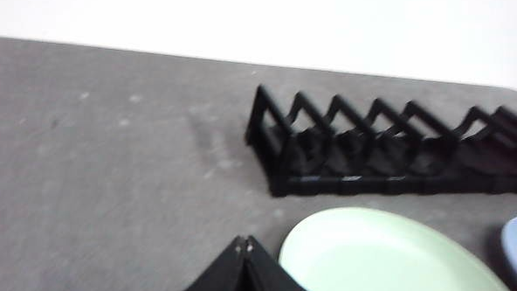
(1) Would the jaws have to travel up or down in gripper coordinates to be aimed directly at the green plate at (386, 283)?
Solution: Down
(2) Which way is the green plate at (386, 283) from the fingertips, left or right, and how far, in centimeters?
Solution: 12 centimeters to the right
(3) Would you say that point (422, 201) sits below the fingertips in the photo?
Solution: No
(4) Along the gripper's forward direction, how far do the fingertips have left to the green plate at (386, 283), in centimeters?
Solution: About 17 centimeters
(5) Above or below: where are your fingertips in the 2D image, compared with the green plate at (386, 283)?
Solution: Above
